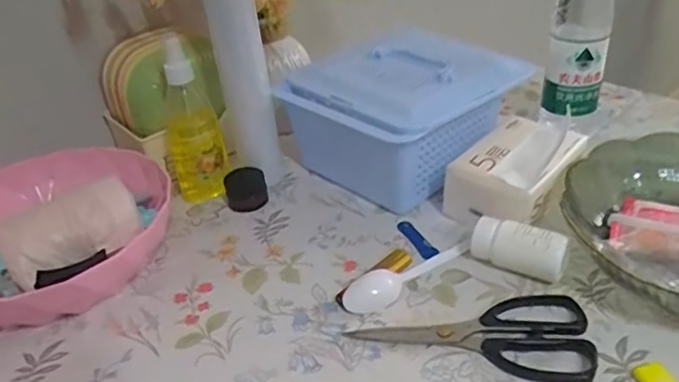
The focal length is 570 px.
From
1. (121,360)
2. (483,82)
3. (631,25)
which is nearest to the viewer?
(121,360)

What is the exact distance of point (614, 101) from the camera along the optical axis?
75.4 cm

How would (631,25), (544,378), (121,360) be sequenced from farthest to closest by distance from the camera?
1. (631,25)
2. (121,360)
3. (544,378)

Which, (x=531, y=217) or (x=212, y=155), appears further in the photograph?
(x=212, y=155)

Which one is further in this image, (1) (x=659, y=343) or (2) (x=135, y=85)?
(2) (x=135, y=85)

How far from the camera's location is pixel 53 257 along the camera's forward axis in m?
0.476

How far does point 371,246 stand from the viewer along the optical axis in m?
0.558

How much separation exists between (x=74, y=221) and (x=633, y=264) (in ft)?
1.536

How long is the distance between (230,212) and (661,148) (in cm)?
45.0

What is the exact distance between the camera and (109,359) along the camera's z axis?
0.461m

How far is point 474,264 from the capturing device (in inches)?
20.36

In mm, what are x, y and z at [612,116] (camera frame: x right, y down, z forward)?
(346, -95, 723)

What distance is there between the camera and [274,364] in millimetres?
445

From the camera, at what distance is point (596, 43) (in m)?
0.611

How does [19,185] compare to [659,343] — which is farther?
[19,185]

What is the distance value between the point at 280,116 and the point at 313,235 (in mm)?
212

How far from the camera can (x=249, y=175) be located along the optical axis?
631 mm

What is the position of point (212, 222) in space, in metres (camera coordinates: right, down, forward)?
(-0.136, 0.034, 0.612)

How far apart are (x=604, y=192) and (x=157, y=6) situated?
20.79 inches

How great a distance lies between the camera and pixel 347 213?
59.9cm

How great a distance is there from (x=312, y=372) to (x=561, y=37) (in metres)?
0.430

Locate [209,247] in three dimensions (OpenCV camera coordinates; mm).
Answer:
(-131, 57, 575)

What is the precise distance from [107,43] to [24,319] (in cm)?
38.1
